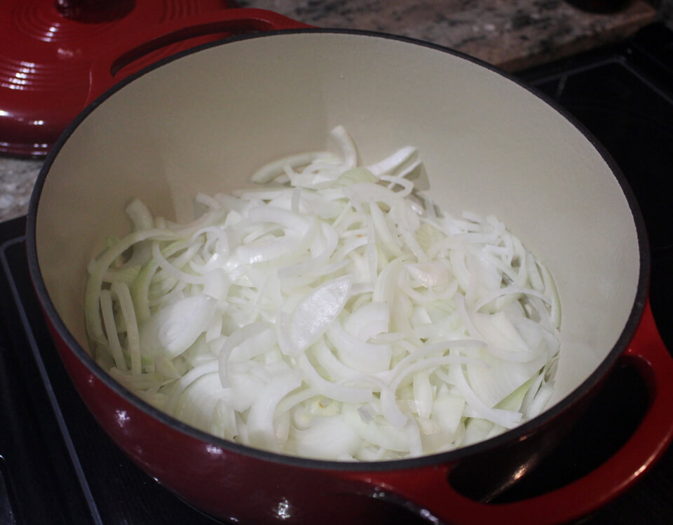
Where along the depth axis is the pot rim seen at (316, 462), counting from the camera? Measure in cm. Number only. -> 33.8
Among the pot handle seen at (174, 35) and the pot rim seen at (316, 462), which one is larger lengthwise? -> pot rim
How far is the pot handle seen at (174, 35) from me, looking through this camera? Measure in cm. Number only. -> 48.9
